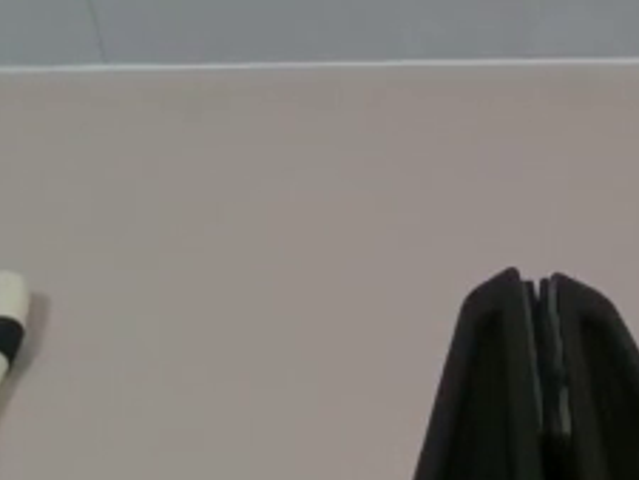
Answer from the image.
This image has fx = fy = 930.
The distance from the camera to pixel x=214, y=26 is seventy-seven centimetres.
The image puts pixel x=262, y=293 at a depth of forty-four centimetres.
From the camera's viewpoint, the farther of pixel x=416, y=211 and pixel x=336, y=396 is pixel x=416, y=211.
Of pixel x=157, y=359 and pixel x=274, y=46, nearest the camera position is pixel x=157, y=359.
In camera coordinates, pixel x=140, y=404 has a depth of thirty-nine centimetres.
Taking depth into account, pixel x=274, y=46 and pixel x=157, y=359 are forty centimetres apart.
distance from pixel x=214, y=26 to pixel x=416, y=211 is roughly thirty-four centimetres
